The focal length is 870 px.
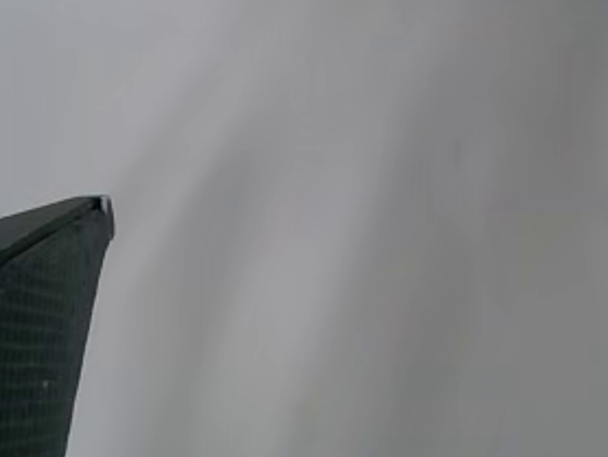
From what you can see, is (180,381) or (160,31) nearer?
(180,381)

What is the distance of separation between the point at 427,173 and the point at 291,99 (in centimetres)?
3.6

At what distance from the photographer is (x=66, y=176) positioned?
0.181 m

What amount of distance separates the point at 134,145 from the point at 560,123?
88 mm

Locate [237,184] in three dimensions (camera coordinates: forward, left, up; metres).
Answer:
(0.174, 0.013, 0.009)

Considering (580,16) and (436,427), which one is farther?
(580,16)

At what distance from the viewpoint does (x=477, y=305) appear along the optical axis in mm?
151

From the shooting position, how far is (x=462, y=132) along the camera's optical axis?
175 millimetres

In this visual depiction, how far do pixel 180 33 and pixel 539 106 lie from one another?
8.5cm

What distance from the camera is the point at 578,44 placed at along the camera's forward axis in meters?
0.185

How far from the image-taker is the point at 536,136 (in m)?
0.171

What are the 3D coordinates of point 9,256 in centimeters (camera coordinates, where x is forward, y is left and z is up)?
(8.1, 2.6, -0.2)

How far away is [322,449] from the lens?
0.457ft

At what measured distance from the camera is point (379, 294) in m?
0.155

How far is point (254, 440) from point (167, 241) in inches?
1.76

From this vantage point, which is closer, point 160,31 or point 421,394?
point 421,394

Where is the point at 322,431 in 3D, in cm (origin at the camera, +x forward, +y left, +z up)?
(14.1, -0.3, -3.2)

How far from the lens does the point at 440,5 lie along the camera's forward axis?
0.198 meters

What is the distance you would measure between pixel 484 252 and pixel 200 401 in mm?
56

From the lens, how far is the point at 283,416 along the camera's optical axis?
0.471ft

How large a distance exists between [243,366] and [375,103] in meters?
0.064
